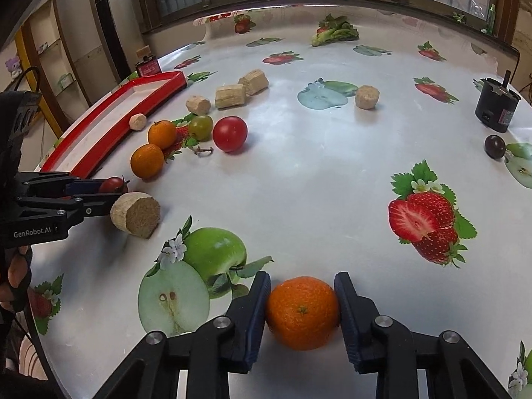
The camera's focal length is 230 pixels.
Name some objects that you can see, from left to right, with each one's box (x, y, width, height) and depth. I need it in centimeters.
1. dark red fruit: [98, 177, 31, 17], 15.6 cm
2. beige cylindrical chunk: [110, 192, 50, 46], 14.0 cm
3. beige cylindrical chunk: [129, 114, 18, 17], 23.7 cm
4. green round fruit: [138, 261, 72, 75], 12.8 cm
5. green round fruit: [183, 228, 63, 71], 14.7 cm
6. beige cylindrical chunk: [186, 95, 25, 20], 23.0 cm
7. green round fruit: [188, 115, 26, 26], 20.3 cm
8. red tomato: [212, 116, 36, 36], 18.3 cm
9. beige cylindrical chunk: [215, 84, 31, 25], 23.3 cm
10. beige cylindrical chunk: [238, 69, 31, 27], 25.2 cm
11. beige cylindrical chunk: [355, 85, 25, 25], 21.6 cm
12. dark red fruit: [388, 199, 51, 44], 15.1 cm
13. dark red fruit: [407, 191, 47, 37], 15.5 cm
14. dark red fruit: [413, 228, 46, 37], 13.9 cm

